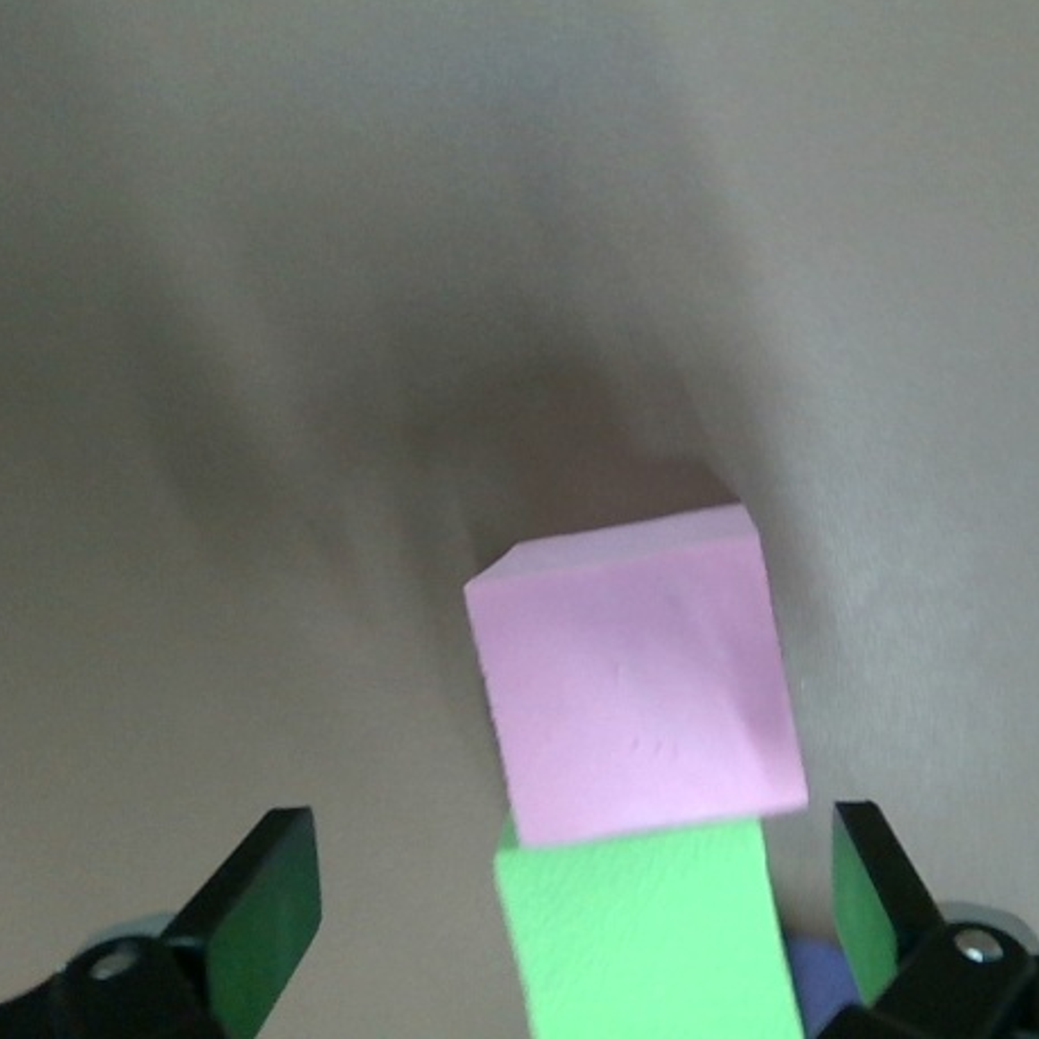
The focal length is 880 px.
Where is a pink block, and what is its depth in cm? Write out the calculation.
Pixel: (625, 641)
Endpoints: (491, 707), (780, 653)
Apparent size = sqrt((780 - 491)^2 + (707 - 653)^2) = 294 px
Actual size: about 6.0 cm
Distance = focal length * actual size / apparent size = 880 * 6.0 / 294 = 18.0 cm
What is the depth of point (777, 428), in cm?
23.3
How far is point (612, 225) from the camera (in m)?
0.23
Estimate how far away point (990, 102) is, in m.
0.22
